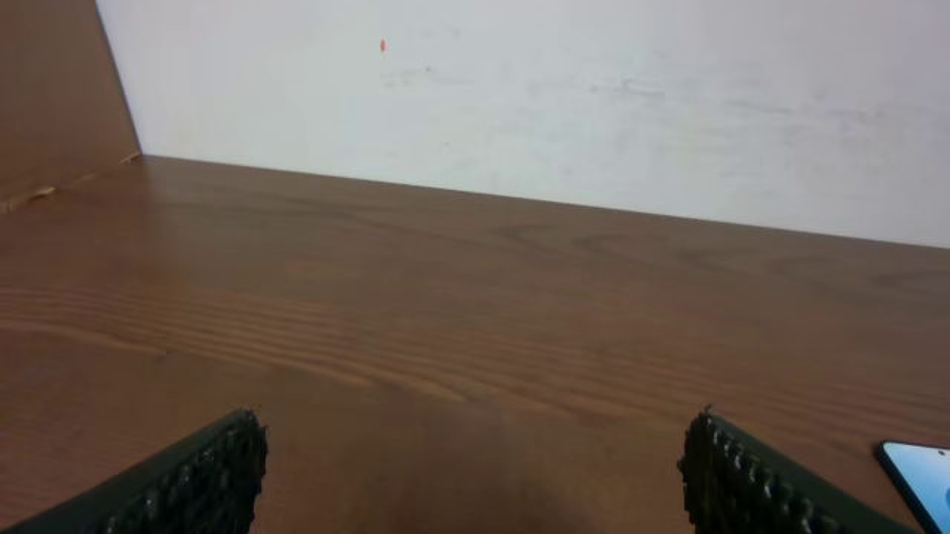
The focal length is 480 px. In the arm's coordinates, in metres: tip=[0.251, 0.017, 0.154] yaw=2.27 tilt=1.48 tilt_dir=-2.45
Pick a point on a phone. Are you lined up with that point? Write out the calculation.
Phone: pixel (915, 465)
Where the gripper would land if it went straight down: below the image
Error right in the image: about 0.280 m
Error up in the image: about 0.124 m
Image right, in the arm's axes = (cos(yaw), sin(yaw)) = (cos(2.27), sin(2.27)) = (-0.644, 0.765)
Image up, in the arm's axes = (-sin(yaw), cos(yaw)) = (-0.765, -0.644)
Move = error right * image right + error up * image up = 0.280 * (-0.644, 0.765) + 0.124 * (-0.765, -0.644) = (-0.275, 0.134) m
Goal = tip + move = (0.251, 0.017) + (-0.275, 0.134) = (-0.024, 0.151) m
Distance to move = sqrt((-0.275)^2 + 0.134^2) = 0.306 m
Lined up (within 0.02 m)? 0.306 >= 0.02, so no
